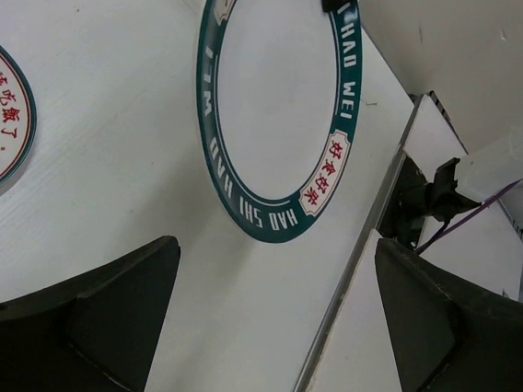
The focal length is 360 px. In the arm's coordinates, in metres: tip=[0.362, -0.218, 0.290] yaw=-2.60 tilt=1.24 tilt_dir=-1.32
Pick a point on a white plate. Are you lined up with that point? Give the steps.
White plate: pixel (279, 63)
Going straight down, the gripper lands at: (106, 273)
Gap right in the picture ~ 0.025 m
Gap up in the picture ~ 0.116 m
Picture right, in the arm's axes = (cos(yaw), sin(yaw)) = (cos(-2.60), sin(-2.60)) = (-0.857, -0.516)
Picture up, in the arm's axes = (-sin(yaw), cos(yaw)) = (0.516, -0.857)
Move = gap right * picture right + gap up * picture up = 0.025 * (-0.857, -0.516) + 0.116 * (0.516, -0.857) = (0.038, -0.112) m
Goal = tip + move = (0.362, -0.218) + (0.038, -0.112) = (0.400, -0.330) m
Distance to move = sqrt(0.038**2 + (-0.112)**2) = 0.118 m
Lined up (within 0.02 m)? 0.118 >= 0.02, so no
